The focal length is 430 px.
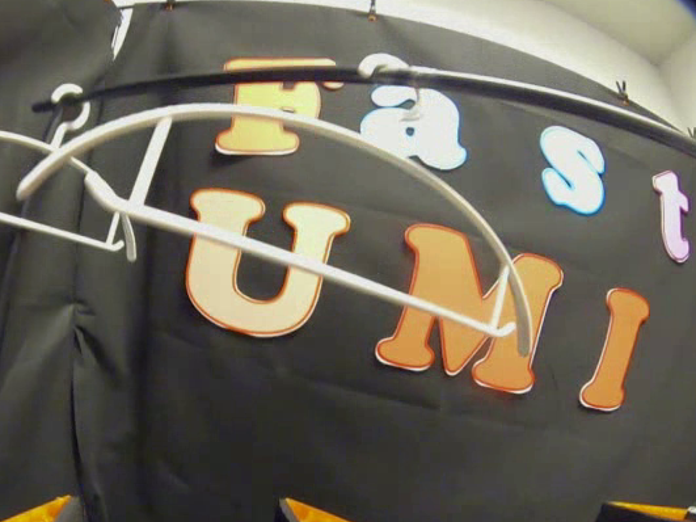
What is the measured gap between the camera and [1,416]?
53.4 centimetres

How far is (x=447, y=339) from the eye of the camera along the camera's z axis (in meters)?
0.787

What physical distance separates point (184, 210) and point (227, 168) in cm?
13.9

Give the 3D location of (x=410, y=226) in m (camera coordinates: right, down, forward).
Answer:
(0.128, -0.078, 0.826)

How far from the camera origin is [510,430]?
756 millimetres

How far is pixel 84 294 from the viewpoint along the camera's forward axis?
81.6cm

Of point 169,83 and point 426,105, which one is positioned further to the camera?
point 426,105

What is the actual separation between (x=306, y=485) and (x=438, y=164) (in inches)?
30.58

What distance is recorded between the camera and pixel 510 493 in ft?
2.400

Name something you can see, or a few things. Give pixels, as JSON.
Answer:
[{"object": "thin dark rail", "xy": [530, 95]}]

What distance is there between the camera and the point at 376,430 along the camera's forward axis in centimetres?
75.3

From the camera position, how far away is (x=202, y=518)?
0.710 metres

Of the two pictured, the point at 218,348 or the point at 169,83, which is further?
the point at 218,348

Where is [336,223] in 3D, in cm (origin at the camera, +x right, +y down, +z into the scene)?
(-2.1, -8.2, 82.3)

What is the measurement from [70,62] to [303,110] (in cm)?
52.0

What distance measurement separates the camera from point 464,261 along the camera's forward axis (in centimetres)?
81.6

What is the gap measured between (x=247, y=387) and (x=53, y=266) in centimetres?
52.3

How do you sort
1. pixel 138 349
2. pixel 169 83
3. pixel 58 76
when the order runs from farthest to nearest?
1. pixel 138 349
2. pixel 58 76
3. pixel 169 83
